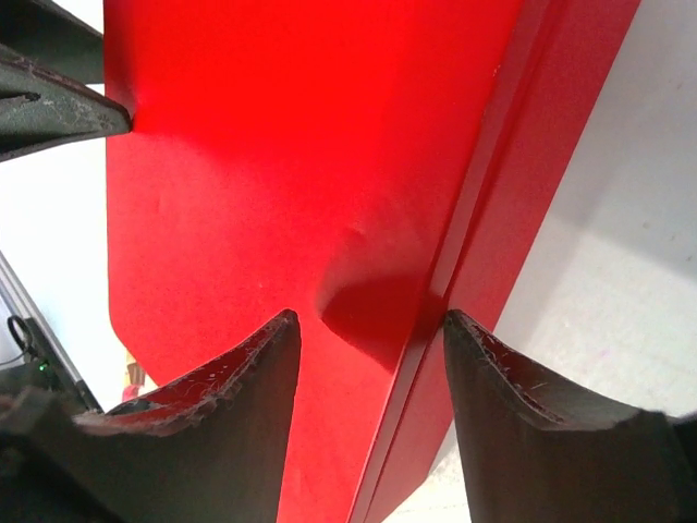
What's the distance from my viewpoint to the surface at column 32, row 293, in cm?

64.6 cm, roughly.

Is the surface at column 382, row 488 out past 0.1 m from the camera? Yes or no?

yes

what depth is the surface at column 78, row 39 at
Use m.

Looks like 0.234 m.

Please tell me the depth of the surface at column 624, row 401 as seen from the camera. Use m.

0.160 m.

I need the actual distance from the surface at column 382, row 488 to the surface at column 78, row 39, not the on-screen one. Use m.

roughly 0.250 m

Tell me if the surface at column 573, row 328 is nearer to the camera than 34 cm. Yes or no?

yes

